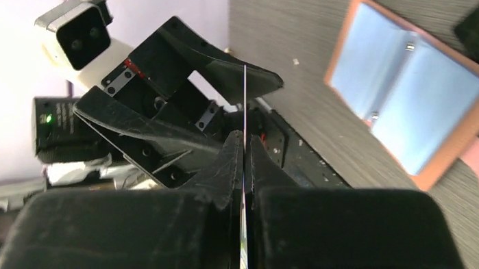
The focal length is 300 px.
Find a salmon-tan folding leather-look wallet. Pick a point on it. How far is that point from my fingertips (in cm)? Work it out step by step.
Where the fingertips would meet: pixel (245, 139), depth: about 14.9 cm
Salmon-tan folding leather-look wallet: pixel (424, 96), depth: about 22.2 cm
Forward = object depth - fingertip depth = 22.2 - 14.9 = 7.3 cm
Right of the fingertips: about 13.3 cm
Down from the fingertips: about -2.4 cm
Total distance = sqrt(forward^2 + right^2 + down^2) = sqrt(7.3^2 + 13.3^2 + (-2.4)^2) = 15.4 cm
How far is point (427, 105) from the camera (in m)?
0.22
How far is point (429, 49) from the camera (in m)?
0.21
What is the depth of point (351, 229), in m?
0.03
